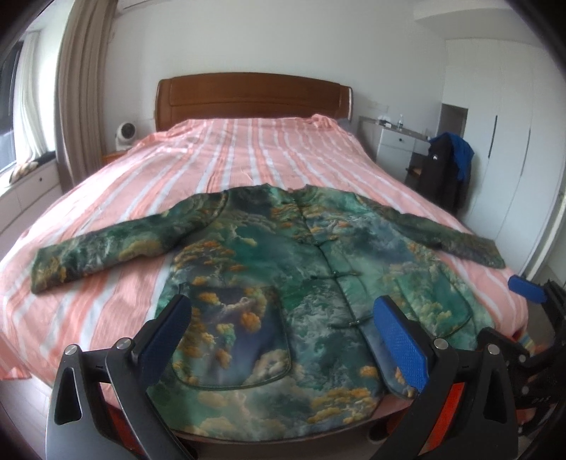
The bed at (230, 159) is how far from the camera?
=> 0.84 meters
So how far away from us is the spot at pixel (386, 225) in this picture?
=> 0.44 meters
Say the depth of the jacket at (283, 283).
=> 0.27 meters
What's the camera's distance to the wooden headboard at (253, 95)?
=> 1.57 meters
Would you say the chair at (447, 170) or the spot at pixel (324, 85) is farther from the camera?
=> the spot at pixel (324, 85)
